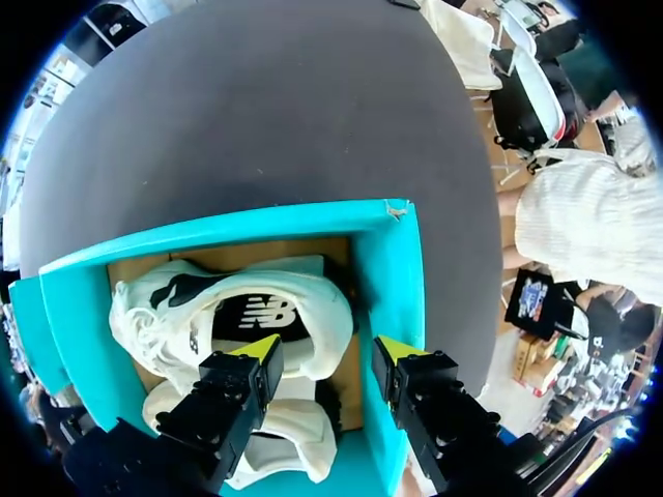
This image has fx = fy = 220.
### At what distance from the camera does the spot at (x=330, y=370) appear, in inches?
It's roughly 4.7 inches from the lens.

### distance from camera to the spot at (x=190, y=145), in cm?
It's roughly 20.8 centimeters from the lens.

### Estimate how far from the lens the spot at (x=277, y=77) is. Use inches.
Somewhere near 8.3 inches.

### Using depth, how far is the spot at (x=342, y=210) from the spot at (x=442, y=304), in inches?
I'd say 9.0 inches.

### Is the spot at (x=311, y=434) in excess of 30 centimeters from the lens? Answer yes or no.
no

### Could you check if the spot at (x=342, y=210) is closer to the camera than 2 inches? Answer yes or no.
no

